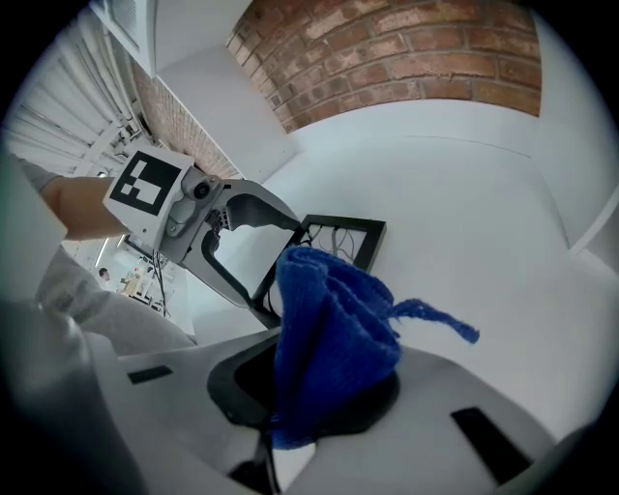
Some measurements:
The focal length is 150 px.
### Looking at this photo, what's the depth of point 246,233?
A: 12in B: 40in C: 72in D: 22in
A

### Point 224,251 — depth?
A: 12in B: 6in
A

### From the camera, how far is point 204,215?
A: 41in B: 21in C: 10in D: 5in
D

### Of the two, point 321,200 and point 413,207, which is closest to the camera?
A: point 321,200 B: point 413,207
B

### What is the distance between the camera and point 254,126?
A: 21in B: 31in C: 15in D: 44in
C

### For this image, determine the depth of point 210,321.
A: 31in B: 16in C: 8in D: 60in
C

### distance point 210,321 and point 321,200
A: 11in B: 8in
A

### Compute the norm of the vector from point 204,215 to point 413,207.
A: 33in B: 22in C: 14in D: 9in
D

